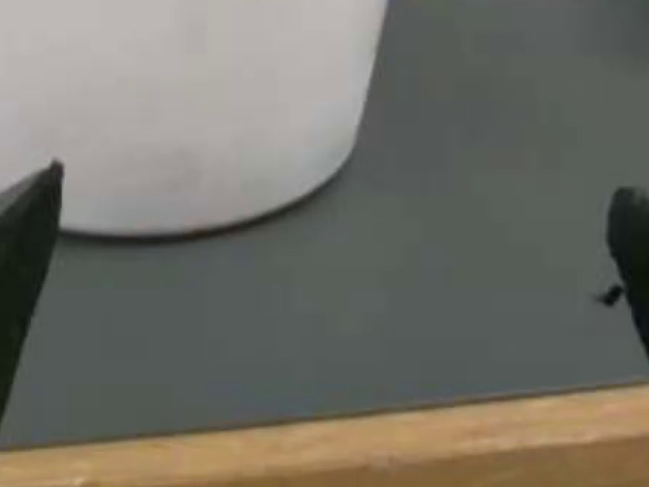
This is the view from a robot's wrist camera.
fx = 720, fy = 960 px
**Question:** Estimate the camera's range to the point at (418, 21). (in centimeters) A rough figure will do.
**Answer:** 48

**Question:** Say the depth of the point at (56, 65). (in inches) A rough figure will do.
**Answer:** 9

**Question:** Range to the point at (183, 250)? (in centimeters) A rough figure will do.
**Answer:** 25

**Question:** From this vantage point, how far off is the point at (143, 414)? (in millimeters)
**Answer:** 194

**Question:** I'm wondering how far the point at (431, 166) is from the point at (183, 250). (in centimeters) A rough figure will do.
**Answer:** 12

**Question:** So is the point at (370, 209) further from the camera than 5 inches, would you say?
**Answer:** yes

